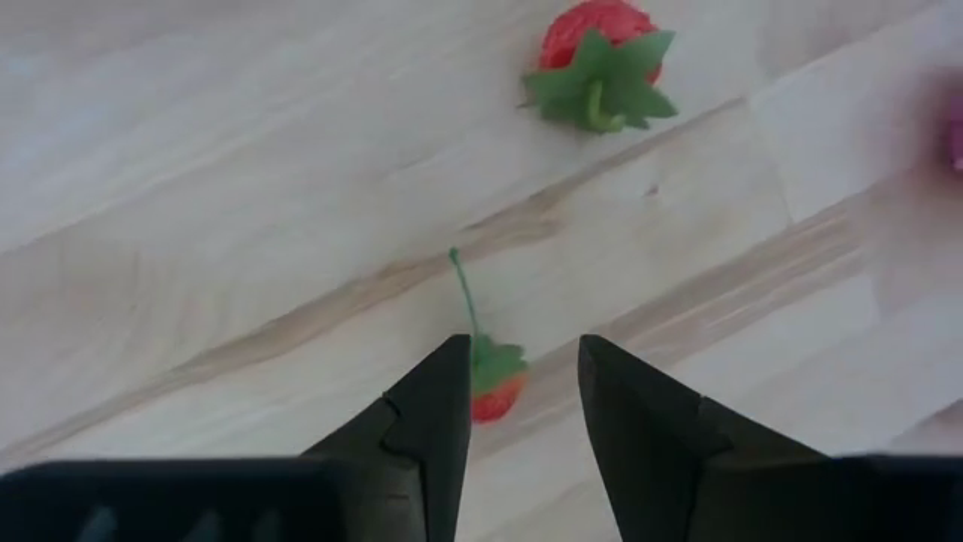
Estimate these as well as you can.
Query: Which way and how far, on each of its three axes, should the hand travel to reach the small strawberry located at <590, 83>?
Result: The three-part move needed to put the fingertips on the small strawberry located at <590, 83> is 0.016 m to the right, 0.059 m up and 0.035 m forward.
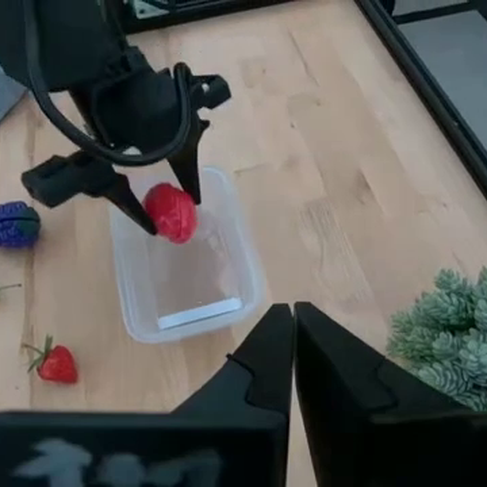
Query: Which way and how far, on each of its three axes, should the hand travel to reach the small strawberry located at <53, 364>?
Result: The three-part move needed to put the fingertips on the small strawberry located at <53, 364> is 0.179 m to the left, 0.175 m down and 0.223 m forward.
